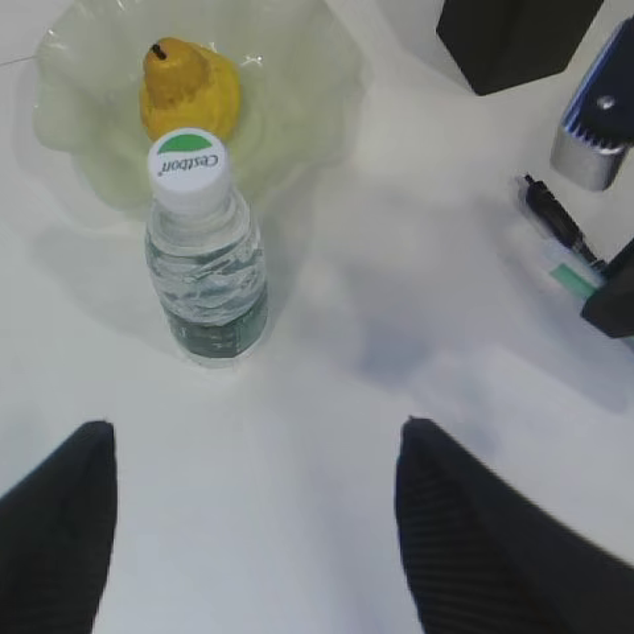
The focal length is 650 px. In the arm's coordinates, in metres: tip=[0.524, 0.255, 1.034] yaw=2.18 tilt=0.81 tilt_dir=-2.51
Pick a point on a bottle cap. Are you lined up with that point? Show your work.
Bottle cap: at (188, 159)
Going straight down, the gripper lands at: (257, 556)
Offset right in the image ≈ -0.027 m
Offset up in the image ≈ 0.130 m
Image right, in the arm's axes = (cos(yaw), sin(yaw)) = (cos(2.18), sin(2.18)) = (-0.572, 0.820)
Image up, in the arm's axes = (-sin(yaw), cos(yaw)) = (-0.820, -0.572)
Move = offset right * image right + offset up * image up = -0.027 * (-0.572, 0.820) + 0.130 * (-0.820, -0.572) = (-0.091, -0.097) m
Target = tip + move = (0.524, 0.255) + (-0.091, -0.097) = (0.433, 0.158) m
Length of the move = sqrt((-0.091)^2 + (-0.097)^2) = 0.133 m
Lined up (within 0.02 m)? 0.133 >= 0.02, so no
